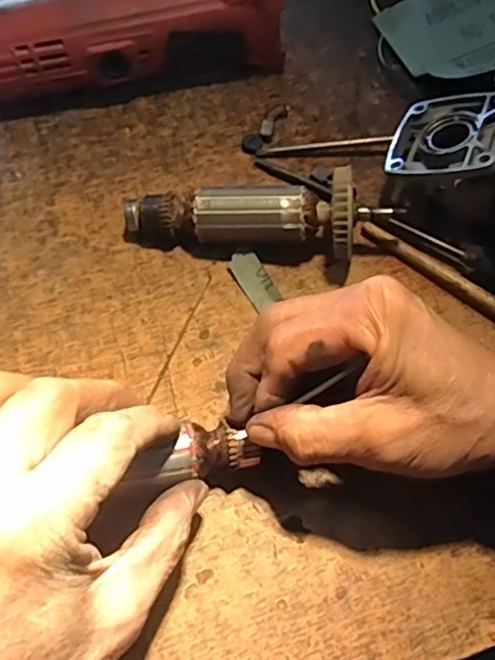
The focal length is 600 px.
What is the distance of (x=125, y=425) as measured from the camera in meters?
0.226

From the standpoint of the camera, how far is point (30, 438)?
217mm

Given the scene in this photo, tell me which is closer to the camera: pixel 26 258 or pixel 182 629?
pixel 182 629

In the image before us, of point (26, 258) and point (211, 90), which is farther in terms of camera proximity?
point (211, 90)

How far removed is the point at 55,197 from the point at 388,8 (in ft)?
0.956

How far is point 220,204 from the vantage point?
1.096 ft

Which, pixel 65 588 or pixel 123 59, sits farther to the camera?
pixel 123 59

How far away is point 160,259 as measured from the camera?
1.173ft

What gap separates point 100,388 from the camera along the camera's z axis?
0.810ft

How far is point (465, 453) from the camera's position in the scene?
0.756 ft

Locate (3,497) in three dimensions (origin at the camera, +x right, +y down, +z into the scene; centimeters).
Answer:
(-7.4, 5.2, 19.6)

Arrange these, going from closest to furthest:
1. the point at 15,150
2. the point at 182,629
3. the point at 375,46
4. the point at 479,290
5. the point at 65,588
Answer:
the point at 65,588
the point at 182,629
the point at 479,290
the point at 15,150
the point at 375,46

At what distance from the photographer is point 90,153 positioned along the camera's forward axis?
398 millimetres

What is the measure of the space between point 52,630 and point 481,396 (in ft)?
0.560

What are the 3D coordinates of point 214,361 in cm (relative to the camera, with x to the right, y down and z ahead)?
(-1.6, 1.7, 32.5)

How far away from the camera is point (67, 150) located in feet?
1.312

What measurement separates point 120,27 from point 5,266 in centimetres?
16.2

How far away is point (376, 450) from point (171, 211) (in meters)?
0.185

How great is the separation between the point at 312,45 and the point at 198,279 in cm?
22.4

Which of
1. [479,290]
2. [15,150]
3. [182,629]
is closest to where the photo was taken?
[182,629]

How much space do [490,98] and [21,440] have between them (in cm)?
30.3

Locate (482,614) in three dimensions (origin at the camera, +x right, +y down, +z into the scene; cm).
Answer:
(10.6, 12.9, 25.8)

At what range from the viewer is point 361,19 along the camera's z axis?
18.24 inches
